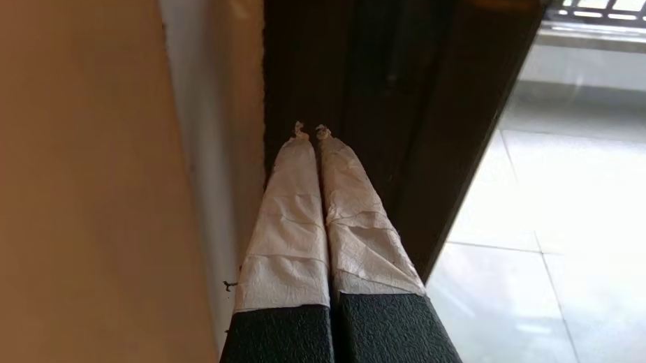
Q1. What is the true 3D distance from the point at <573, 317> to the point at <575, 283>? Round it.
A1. ~12 centimeters.

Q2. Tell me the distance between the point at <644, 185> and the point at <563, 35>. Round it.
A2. ~65 centimeters.

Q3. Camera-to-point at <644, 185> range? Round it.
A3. ~169 centimeters.

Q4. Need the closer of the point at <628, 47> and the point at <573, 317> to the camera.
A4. The point at <573, 317>.

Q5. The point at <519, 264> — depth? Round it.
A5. ~142 centimeters.

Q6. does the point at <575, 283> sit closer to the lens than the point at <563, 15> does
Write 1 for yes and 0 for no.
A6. 1

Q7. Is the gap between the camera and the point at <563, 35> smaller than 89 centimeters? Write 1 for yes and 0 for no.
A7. 0

